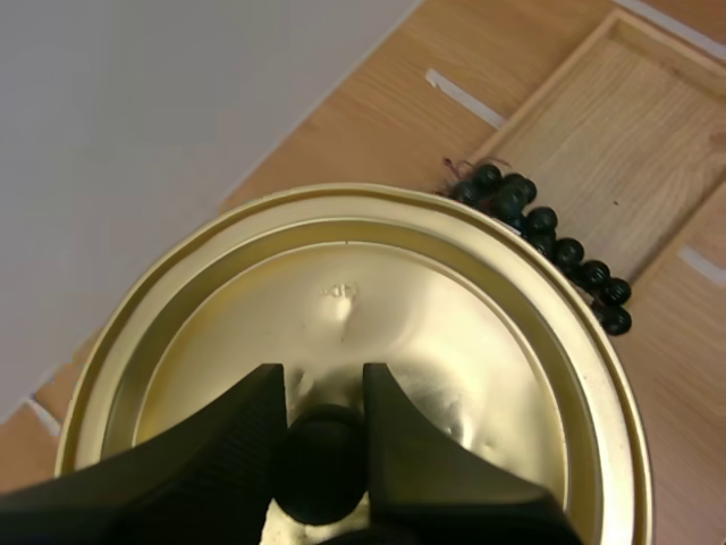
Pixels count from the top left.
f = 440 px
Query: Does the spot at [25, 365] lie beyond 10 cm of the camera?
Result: yes
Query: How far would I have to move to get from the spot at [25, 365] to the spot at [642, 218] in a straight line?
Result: approx 50.4 cm
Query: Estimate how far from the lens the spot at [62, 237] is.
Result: Its depth is about 33.5 cm.
